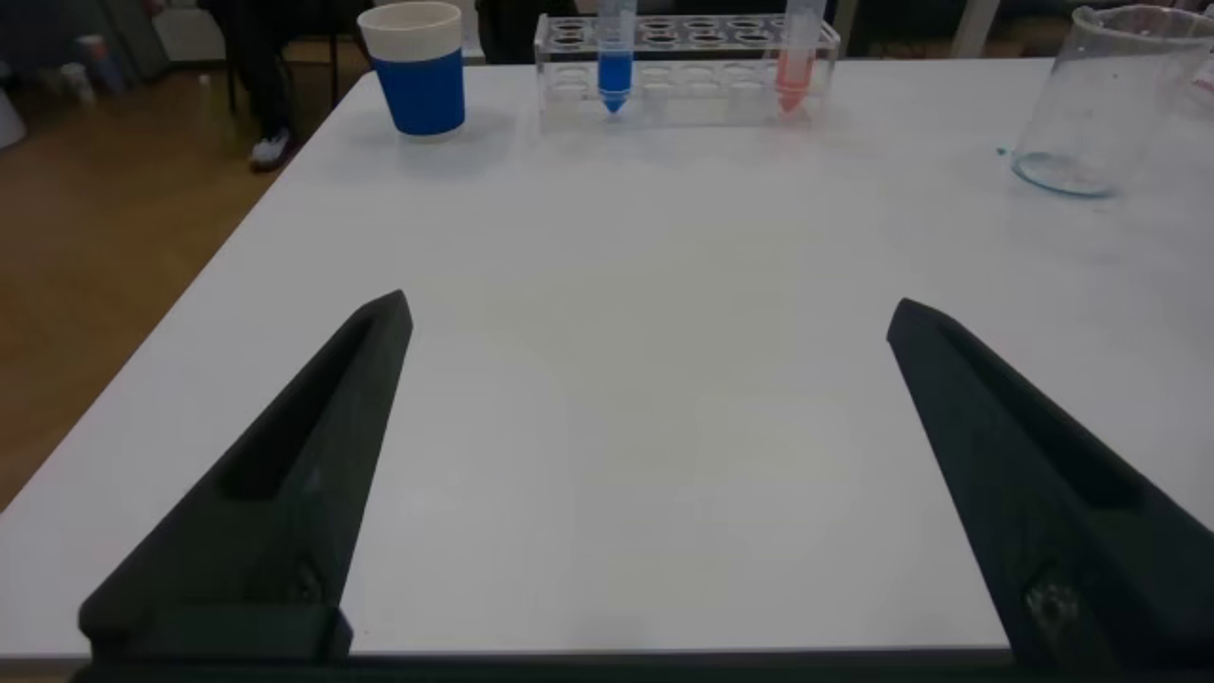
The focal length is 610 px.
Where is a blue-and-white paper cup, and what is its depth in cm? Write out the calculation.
Position in the image: (423, 92)
Edges: (375, 71), (461, 68)
Apparent size = sqrt((461 - 375)^2 + (71 - 68)^2) = 86 px
Physical size ≈ 6.4 cm
Depth = focal length * physical size / apparent size = 610 * 6.4 / 86 = 45.4 cm
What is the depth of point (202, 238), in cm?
172.2
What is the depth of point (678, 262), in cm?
37.6
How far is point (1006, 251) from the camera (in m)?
0.38
